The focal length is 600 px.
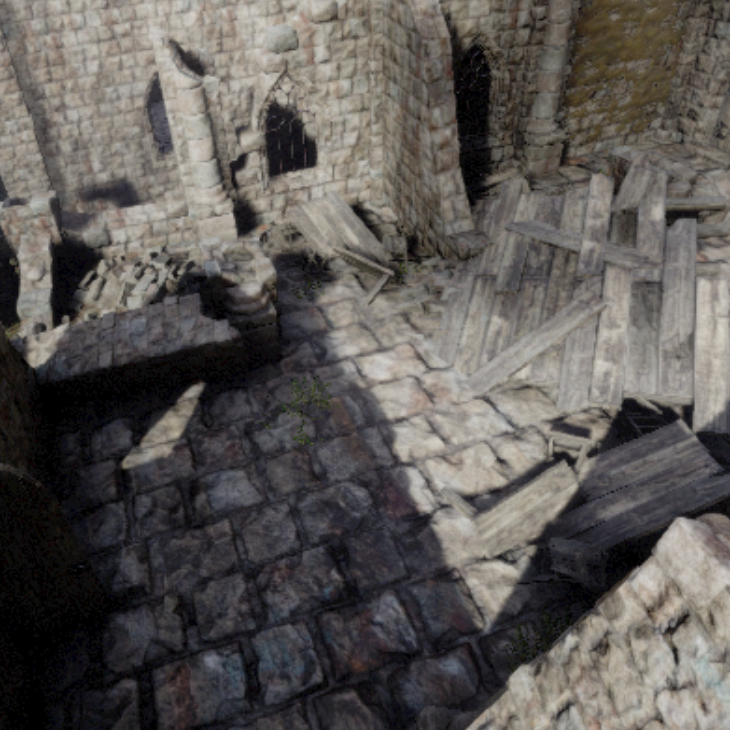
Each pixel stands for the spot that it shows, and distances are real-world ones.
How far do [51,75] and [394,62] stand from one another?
31.8 feet

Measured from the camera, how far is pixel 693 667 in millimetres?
4696

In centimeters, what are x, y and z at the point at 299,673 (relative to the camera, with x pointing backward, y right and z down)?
(-816, -91, 389)

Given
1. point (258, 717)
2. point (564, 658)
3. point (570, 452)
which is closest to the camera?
point (564, 658)

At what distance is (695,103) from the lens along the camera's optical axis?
18.9 meters

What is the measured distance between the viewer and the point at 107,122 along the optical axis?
54.1ft

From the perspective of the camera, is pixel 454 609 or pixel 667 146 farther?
pixel 667 146

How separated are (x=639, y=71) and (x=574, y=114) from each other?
2.24m

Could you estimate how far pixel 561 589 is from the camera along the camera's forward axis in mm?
9124

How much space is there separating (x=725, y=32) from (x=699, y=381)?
12.6 meters

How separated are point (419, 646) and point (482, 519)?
193 cm

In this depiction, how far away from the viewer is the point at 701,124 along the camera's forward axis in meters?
19.0

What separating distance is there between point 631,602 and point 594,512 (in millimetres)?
4582

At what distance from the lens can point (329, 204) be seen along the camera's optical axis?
15588mm

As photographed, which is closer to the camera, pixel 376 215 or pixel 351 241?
pixel 351 241

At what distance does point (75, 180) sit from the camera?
17155mm

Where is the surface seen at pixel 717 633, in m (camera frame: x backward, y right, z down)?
(-4.61, 2.30, 1.74)

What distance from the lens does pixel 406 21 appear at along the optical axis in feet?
42.6

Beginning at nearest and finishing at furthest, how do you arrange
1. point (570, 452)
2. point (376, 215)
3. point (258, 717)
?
point (258, 717) → point (570, 452) → point (376, 215)

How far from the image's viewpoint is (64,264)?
1489 cm

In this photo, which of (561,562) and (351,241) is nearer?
(561,562)

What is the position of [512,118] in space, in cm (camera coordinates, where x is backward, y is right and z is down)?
(-1762, 427, -735)

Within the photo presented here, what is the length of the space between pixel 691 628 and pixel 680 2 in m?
18.7
